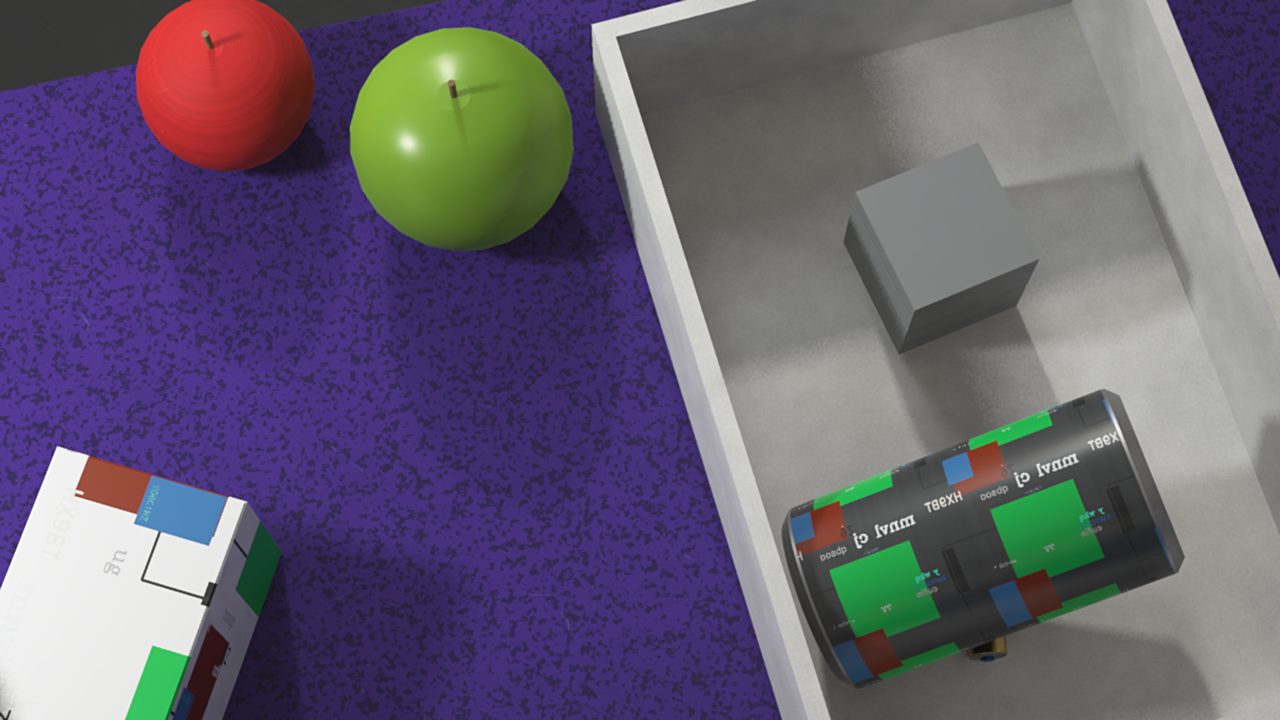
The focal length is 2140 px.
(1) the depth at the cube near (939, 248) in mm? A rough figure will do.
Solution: 761 millimetres
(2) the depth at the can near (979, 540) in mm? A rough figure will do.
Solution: 696 millimetres
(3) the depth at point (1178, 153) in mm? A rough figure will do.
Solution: 776 millimetres
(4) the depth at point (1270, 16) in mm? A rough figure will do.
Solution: 848 millimetres
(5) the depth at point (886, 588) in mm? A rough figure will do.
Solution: 702 millimetres
